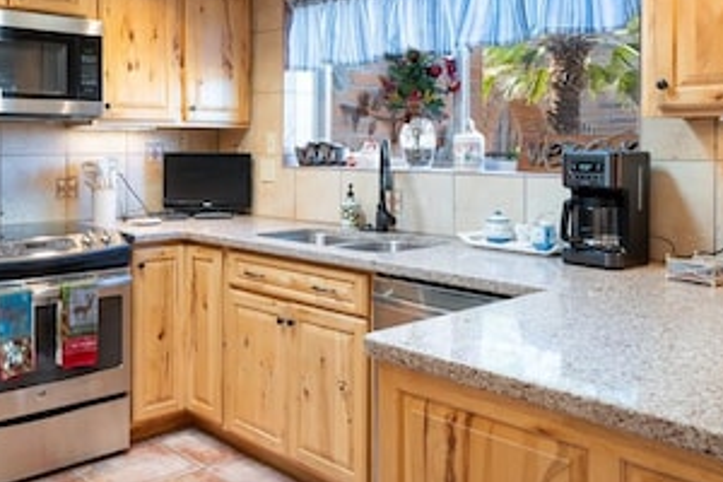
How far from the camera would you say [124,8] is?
3250 millimetres

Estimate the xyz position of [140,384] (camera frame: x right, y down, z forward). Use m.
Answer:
(-0.94, 0.60, 3.14)

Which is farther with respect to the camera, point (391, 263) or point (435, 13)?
point (435, 13)

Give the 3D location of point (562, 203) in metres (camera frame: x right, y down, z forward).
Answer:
(0.68, -0.14, 2.60)

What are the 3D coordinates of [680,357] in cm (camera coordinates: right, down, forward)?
(56, 20, 141)

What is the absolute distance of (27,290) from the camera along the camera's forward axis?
8.74 feet

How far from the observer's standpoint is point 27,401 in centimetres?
275

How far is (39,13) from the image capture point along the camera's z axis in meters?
2.92

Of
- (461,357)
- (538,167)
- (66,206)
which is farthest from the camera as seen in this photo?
(66,206)

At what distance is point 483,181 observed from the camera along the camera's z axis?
9.50ft

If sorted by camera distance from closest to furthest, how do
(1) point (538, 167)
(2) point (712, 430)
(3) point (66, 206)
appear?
1. (2) point (712, 430)
2. (1) point (538, 167)
3. (3) point (66, 206)

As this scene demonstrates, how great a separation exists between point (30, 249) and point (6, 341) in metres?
0.35

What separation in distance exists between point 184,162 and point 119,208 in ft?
1.31

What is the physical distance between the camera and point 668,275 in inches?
84.7

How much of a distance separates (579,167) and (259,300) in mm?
1313

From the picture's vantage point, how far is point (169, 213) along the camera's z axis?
3.72m

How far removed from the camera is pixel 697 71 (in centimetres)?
198

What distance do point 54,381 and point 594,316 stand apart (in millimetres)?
2052

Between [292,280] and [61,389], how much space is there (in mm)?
996

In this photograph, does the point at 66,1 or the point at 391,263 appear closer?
the point at 391,263

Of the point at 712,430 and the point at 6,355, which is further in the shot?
the point at 6,355

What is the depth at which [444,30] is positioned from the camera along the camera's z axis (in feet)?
9.71

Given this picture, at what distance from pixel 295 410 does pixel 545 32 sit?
167 centimetres
